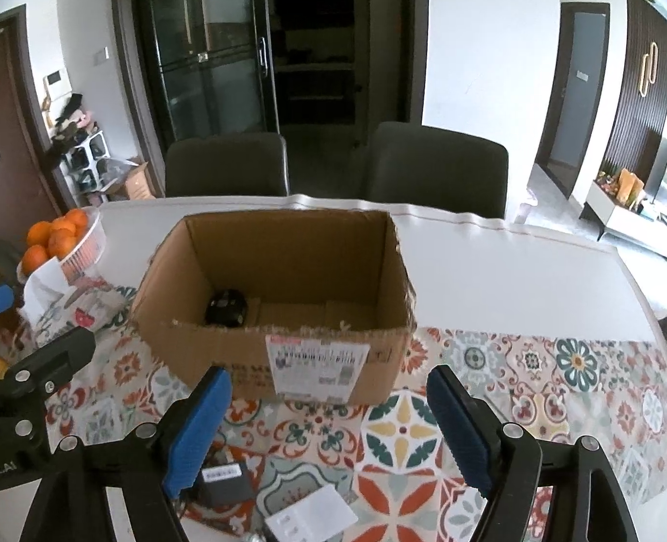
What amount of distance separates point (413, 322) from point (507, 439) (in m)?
0.141

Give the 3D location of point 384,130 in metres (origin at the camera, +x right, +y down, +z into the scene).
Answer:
(0.130, -0.359, 0.696)

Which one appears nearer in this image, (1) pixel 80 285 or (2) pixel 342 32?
(1) pixel 80 285

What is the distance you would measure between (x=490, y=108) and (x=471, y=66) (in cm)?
21.9

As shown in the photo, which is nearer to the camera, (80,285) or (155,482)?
(155,482)

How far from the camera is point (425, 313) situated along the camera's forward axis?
1.316 ft

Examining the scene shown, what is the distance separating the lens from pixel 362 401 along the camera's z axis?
0.293 metres

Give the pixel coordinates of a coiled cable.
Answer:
(224, 482)

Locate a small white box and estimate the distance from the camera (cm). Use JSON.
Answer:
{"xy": [309, 518], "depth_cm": 20.5}

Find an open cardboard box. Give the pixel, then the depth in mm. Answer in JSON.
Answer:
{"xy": [325, 368], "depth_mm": 234}

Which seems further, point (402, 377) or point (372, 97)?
point (372, 97)

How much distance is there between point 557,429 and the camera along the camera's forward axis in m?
0.256

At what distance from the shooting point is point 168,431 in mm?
68

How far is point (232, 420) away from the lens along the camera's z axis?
293 millimetres

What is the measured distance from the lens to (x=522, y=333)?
1.196ft

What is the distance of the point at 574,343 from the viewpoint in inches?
13.53

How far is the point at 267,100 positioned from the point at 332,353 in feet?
4.862

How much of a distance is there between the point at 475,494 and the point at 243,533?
9.52 inches

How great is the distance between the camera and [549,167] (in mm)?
2804

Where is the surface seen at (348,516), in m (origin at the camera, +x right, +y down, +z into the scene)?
(0.015, 0.224, 0.207)
